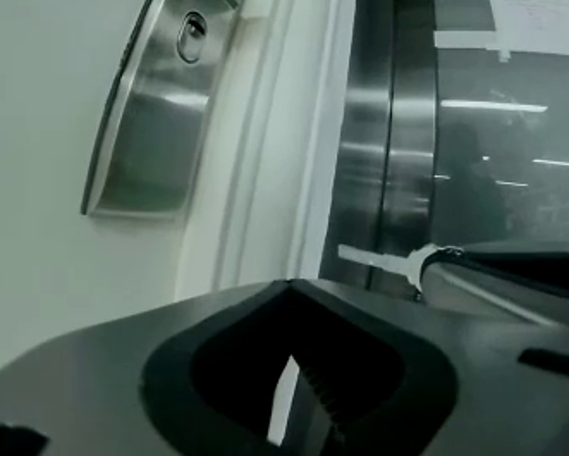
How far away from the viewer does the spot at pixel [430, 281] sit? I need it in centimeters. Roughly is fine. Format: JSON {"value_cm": 13}
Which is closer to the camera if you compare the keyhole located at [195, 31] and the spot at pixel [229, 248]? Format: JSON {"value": "keyhole located at [195, 31]"}
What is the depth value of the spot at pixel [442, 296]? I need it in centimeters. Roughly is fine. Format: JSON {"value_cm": 11}
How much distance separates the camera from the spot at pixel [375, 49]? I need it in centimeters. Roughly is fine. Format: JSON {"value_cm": 47}
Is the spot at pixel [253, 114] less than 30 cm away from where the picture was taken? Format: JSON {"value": true}
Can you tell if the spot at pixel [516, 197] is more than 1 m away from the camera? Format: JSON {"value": false}
